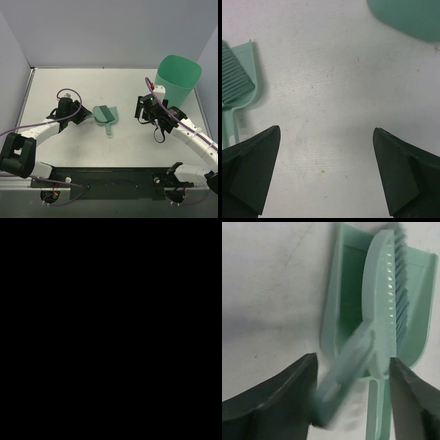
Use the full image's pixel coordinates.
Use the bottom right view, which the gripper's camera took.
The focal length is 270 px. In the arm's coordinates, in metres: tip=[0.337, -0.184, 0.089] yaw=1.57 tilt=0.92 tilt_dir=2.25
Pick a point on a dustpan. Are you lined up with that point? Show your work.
Dustpan: pixel (342, 301)
Spot straight below the gripper: (284, 328)
Gap right in the picture ~ 0.050 m
Gap up in the picture ~ 0.013 m
Picture right, in the arm's axes = (cos(yaw), sin(yaw)) = (cos(1.57), sin(1.57)) = (0.001, 1.000)
Picture up, in the arm's axes = (-sin(yaw), cos(yaw)) = (-1.000, 0.001)
Move = gap right * picture right + gap up * picture up = 0.050 * (0.001, 1.000) + 0.013 * (-1.000, 0.001) = (-0.013, 0.050) m
New position = tip + move = (0.337, -0.184) + (-0.013, 0.050) = (0.324, -0.134) m
Distance to move = sqrt((-0.013)**2 + 0.050**2) = 0.052 m
Lined up (within 0.02 m)? 0.052 >= 0.02, so no
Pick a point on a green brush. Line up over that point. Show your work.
Green brush: pixel (384, 280)
Spot straight below the gripper: (284, 328)
Gap right in the picture ~ 0.057 m
Gap up in the picture ~ 0.034 m
Picture right, in the arm's axes = (cos(yaw), sin(yaw)) = (cos(1.57), sin(1.57)) = (0.001, 1.000)
Picture up, in the arm's axes = (-sin(yaw), cos(yaw)) = (-1.000, 0.001)
Move = gap right * picture right + gap up * picture up = 0.057 * (0.001, 1.000) + 0.034 * (-1.000, 0.001) = (-0.034, 0.057) m
New position = tip + move = (0.337, -0.184) + (-0.034, 0.057) = (0.303, -0.127) m
Distance to move = sqrt((-0.034)**2 + 0.057**2) = 0.066 m
Lined up already (within 0.02 m)? 0.066 >= 0.02, so no
